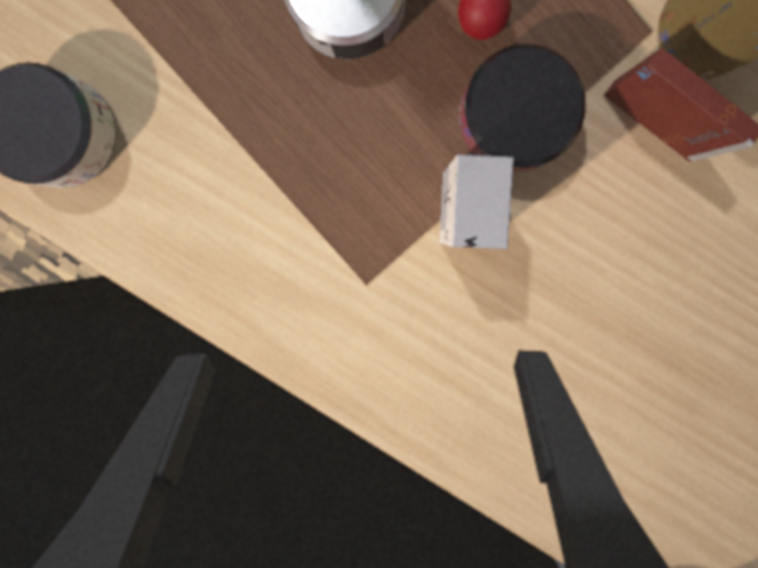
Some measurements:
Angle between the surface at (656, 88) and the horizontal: 90°
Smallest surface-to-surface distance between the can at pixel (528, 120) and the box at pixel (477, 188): 0.7cm
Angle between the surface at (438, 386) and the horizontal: 0°
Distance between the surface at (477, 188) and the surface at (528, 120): 8.4cm
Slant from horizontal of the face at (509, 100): 0°
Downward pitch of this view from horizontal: 82°
